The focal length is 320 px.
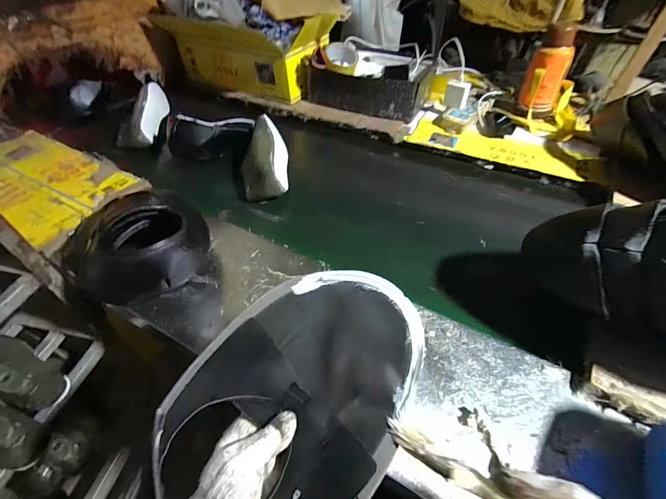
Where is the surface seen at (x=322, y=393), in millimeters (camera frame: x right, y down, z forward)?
(-10, 139, 305)

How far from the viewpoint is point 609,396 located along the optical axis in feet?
1.21

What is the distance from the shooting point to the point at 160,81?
103.2cm

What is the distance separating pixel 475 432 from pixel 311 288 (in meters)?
0.25

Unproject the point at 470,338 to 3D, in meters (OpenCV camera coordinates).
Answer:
(0.192, 0.124, 0.442)

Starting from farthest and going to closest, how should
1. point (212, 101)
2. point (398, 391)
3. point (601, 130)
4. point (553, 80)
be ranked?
point (212, 101)
point (553, 80)
point (601, 130)
point (398, 391)

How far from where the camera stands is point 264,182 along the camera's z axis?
64.0 cm

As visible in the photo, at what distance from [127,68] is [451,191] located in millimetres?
993

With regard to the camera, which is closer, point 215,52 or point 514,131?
point 514,131

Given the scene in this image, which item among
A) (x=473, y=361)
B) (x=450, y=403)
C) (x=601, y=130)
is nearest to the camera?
(x=450, y=403)

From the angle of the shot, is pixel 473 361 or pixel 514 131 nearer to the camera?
pixel 473 361

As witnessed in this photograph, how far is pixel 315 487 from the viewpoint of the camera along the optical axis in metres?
0.27

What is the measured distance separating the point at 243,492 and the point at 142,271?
14.11 inches

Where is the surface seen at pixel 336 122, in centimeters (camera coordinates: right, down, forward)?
(0.8, -35.1, 87.6)

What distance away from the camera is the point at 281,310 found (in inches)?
11.71

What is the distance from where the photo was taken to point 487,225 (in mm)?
648

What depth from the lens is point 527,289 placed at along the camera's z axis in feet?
1.43

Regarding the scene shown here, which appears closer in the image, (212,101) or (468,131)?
(468,131)

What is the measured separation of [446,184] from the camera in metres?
0.73

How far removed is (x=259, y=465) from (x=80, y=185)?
2.196 ft

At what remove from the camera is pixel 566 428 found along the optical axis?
365mm

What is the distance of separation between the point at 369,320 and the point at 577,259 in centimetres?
27.6

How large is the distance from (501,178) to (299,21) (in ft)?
2.05
